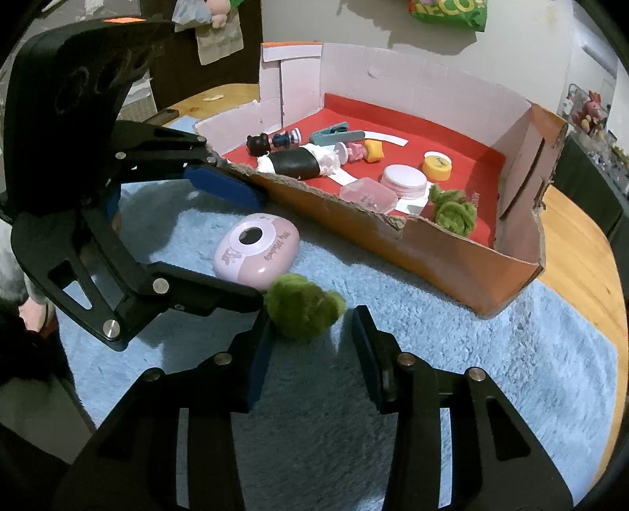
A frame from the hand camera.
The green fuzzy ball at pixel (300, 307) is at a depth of 104 mm.
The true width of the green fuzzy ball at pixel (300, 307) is 34 mm.
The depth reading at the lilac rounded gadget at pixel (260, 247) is 126 mm.
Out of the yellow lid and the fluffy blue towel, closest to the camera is the fluffy blue towel.
